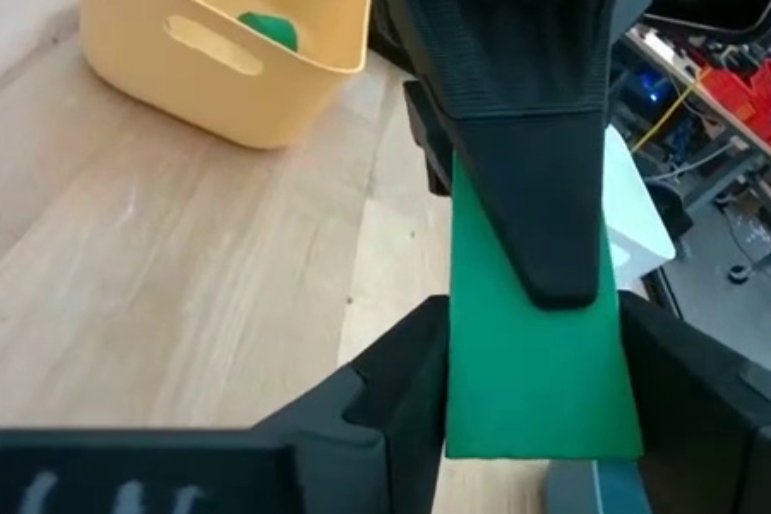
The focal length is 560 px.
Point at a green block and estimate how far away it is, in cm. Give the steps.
Location: (542, 403)
Edge pixels: (451, 309), (617, 313)
Apparent size = sqrt((617 - 451)**2 + (313 - 309)**2) = 166 px
Actual size ~ 2.8 cm
Depth = focal length * actual size / apparent size = 560 * 2.8 / 166 = 9.4 cm
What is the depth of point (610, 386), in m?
0.089
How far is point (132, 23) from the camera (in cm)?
26.4
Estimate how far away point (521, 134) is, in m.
0.100
